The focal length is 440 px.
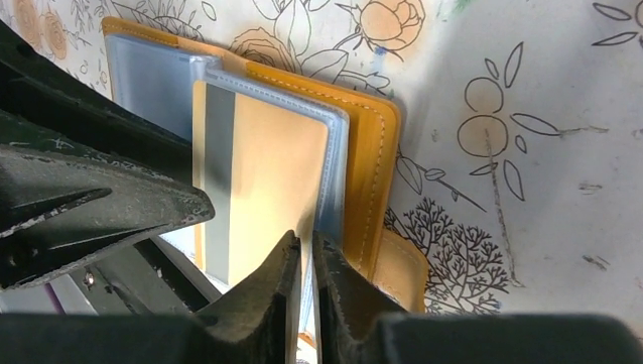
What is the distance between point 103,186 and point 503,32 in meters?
0.126

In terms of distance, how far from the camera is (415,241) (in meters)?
0.133

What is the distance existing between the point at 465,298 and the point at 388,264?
0.025m

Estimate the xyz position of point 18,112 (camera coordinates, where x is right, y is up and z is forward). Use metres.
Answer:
(-0.108, 0.025, 0.150)

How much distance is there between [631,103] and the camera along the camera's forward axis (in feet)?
0.292

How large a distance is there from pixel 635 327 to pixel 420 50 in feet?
0.271

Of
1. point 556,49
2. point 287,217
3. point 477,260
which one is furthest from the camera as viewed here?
point 287,217

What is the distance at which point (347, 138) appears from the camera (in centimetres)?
12.7

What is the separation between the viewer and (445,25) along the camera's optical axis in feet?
0.353

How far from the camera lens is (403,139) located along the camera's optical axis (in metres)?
0.124

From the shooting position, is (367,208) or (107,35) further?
(107,35)

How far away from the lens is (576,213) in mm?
102

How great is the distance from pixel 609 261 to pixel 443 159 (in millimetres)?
45

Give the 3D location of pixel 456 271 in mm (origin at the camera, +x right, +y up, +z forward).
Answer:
(39, -26, 127)

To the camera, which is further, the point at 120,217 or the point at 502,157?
the point at 120,217

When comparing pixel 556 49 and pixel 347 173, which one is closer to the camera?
pixel 556 49

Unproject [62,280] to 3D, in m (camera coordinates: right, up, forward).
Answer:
(-0.236, -0.090, 0.387)

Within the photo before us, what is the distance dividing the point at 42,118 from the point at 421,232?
0.448 ft

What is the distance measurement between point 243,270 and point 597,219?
0.123m

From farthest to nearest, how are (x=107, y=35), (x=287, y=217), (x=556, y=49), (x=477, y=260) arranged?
(x=107, y=35), (x=287, y=217), (x=477, y=260), (x=556, y=49)

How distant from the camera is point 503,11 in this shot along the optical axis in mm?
99

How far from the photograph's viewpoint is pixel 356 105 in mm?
125

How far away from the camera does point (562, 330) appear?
0.110 feet
